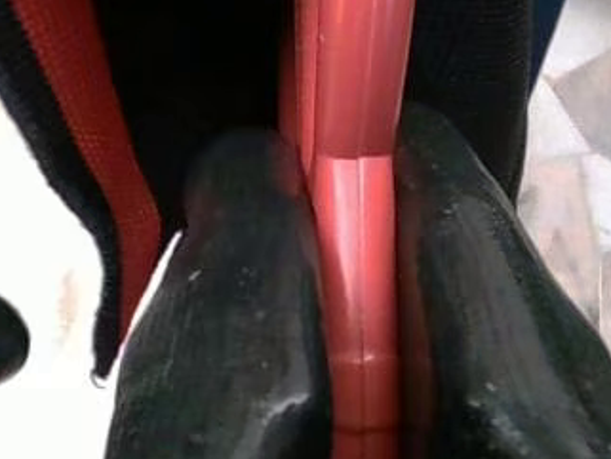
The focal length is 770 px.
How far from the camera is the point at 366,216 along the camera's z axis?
0.070 metres

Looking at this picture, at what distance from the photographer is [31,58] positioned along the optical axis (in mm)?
79

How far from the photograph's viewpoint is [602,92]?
49.64 inches

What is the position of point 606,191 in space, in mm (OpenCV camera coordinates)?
(428, -57, 1143)

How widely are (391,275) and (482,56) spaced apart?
42 millimetres

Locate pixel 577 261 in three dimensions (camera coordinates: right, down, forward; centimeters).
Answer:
(36.2, 4.1, 107.1)

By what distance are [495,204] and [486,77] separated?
35 millimetres

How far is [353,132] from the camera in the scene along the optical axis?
0.069 meters

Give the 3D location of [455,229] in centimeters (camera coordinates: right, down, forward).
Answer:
(1.3, 0.0, 6.8)

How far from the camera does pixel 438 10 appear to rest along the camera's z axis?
0.309 ft

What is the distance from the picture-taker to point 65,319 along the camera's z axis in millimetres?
951

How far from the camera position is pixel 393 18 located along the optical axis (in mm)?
66

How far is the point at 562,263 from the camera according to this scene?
106.7 centimetres

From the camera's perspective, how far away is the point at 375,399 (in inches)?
2.62
